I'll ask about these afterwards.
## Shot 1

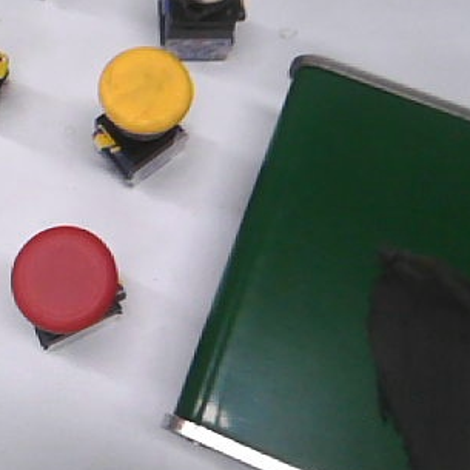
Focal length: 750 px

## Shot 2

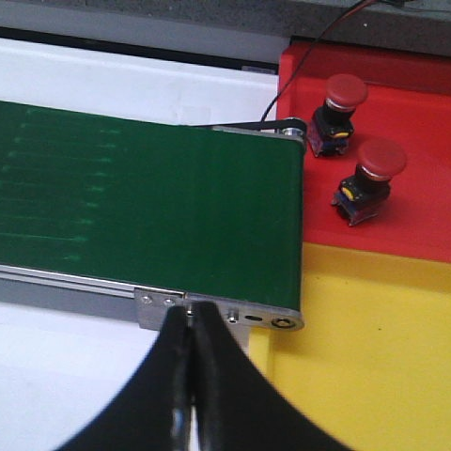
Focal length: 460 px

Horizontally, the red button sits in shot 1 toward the left.
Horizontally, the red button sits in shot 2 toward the right.
